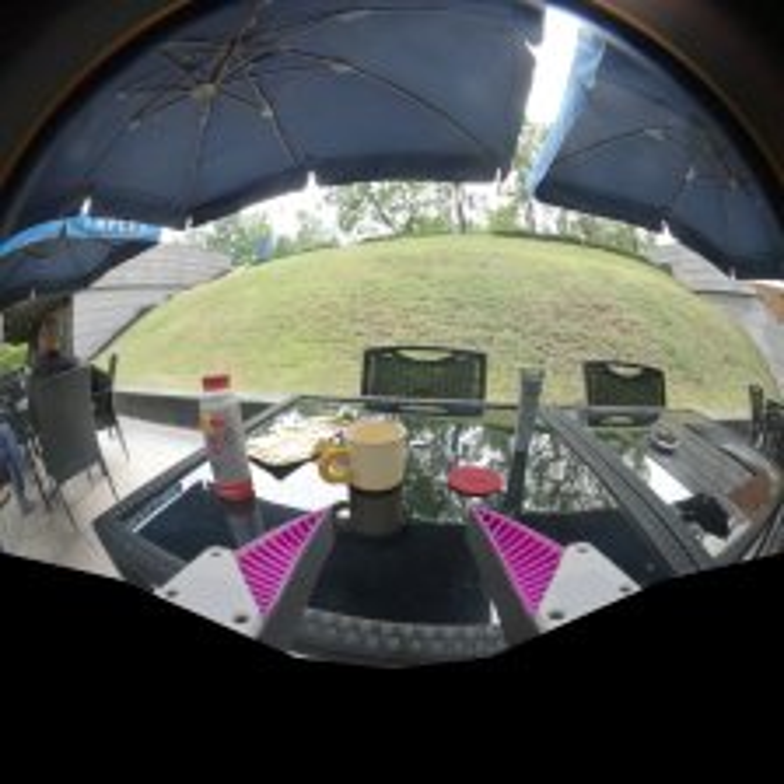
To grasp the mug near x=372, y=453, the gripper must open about 110 millimetres.
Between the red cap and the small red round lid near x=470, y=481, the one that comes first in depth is the red cap.
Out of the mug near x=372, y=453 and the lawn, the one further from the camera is the lawn.
